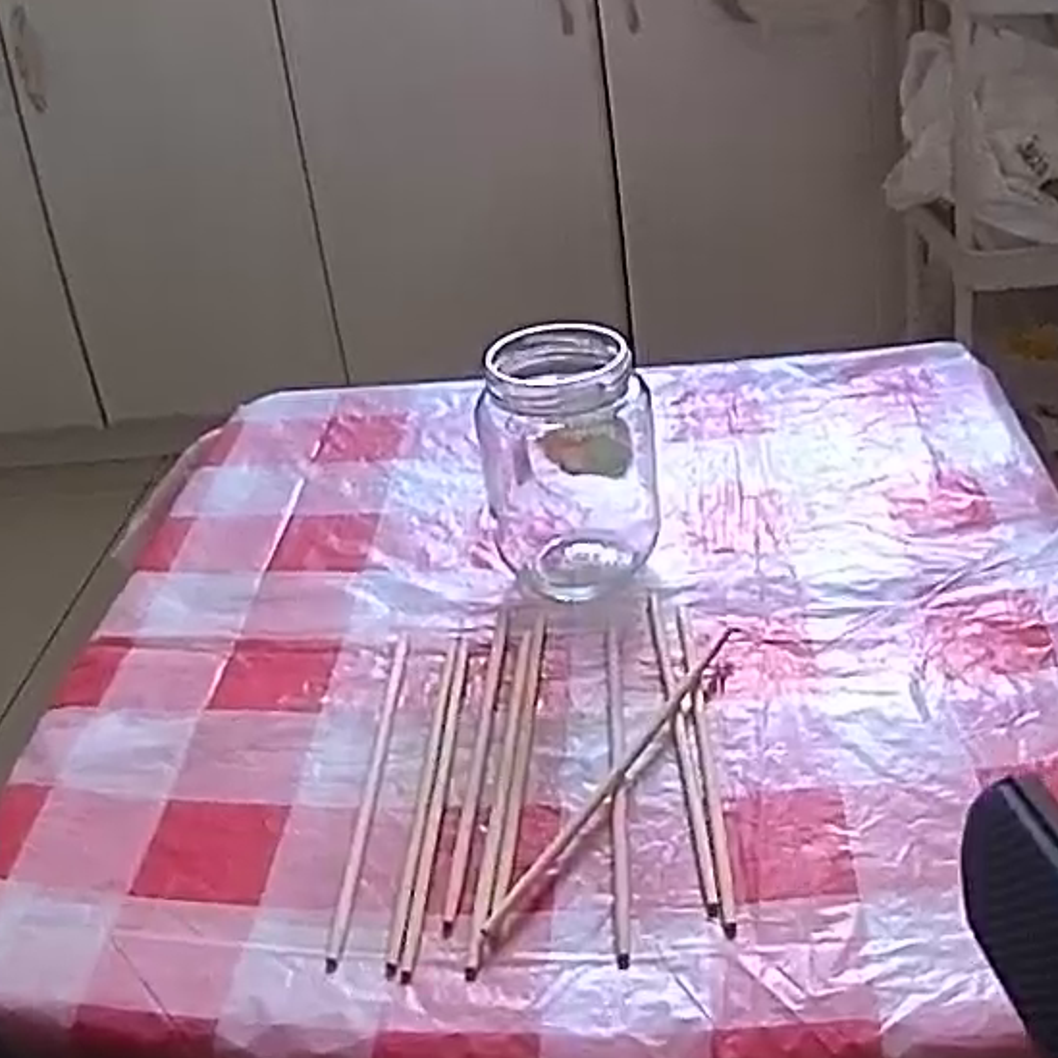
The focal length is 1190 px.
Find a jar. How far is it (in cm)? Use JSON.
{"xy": [565, 423], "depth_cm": 52.9}
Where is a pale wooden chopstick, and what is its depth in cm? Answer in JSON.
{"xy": [694, 685], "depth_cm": 49.8}
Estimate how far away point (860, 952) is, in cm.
36.6
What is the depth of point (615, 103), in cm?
130.9
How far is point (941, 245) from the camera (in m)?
1.140
